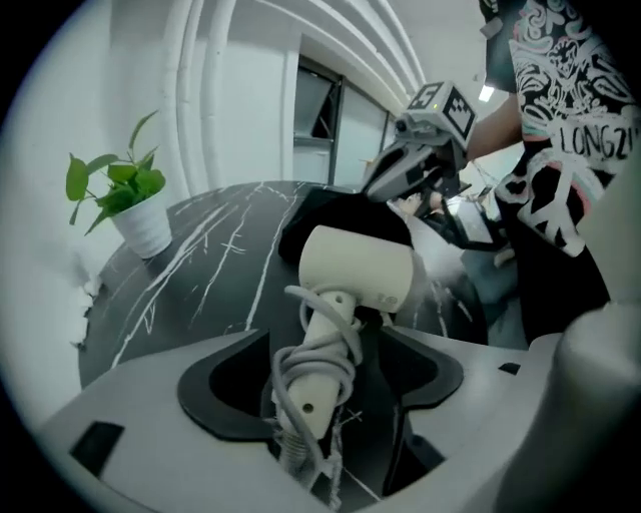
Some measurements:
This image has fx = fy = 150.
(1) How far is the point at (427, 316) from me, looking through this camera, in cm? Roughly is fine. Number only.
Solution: 16
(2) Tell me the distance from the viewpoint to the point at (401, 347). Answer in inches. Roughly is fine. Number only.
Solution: 2
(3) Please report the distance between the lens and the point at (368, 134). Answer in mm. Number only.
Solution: 1890
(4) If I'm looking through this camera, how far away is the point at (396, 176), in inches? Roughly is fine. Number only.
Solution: 6
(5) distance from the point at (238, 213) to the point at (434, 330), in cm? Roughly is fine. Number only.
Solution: 41
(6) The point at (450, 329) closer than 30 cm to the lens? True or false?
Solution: true
